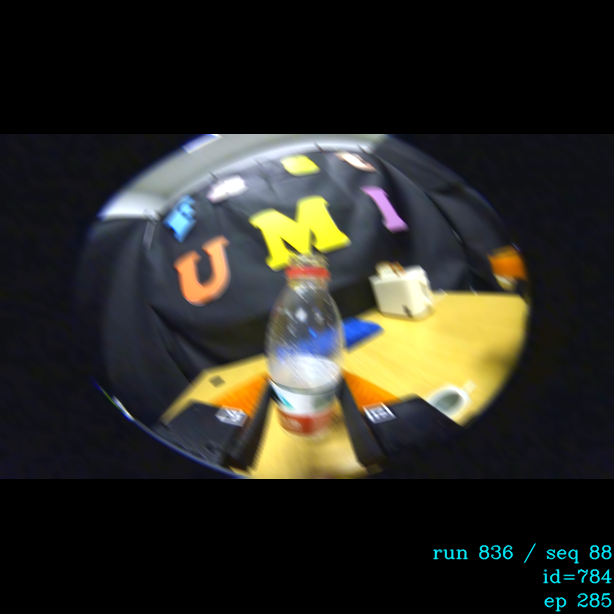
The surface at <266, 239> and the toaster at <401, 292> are 519 mm apart.
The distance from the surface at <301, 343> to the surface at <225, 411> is 72 mm.
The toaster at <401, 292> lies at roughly 408 mm from the camera.
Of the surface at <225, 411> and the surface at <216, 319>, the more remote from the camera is the surface at <216, 319>.
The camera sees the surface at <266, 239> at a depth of 518 mm.
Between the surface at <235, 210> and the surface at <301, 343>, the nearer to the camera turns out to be the surface at <301, 343>.
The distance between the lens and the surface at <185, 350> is 512 mm.
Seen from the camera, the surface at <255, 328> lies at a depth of 555 mm.
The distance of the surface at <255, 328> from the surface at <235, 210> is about 606 mm.
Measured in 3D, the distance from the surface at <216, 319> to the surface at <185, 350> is 256 mm.
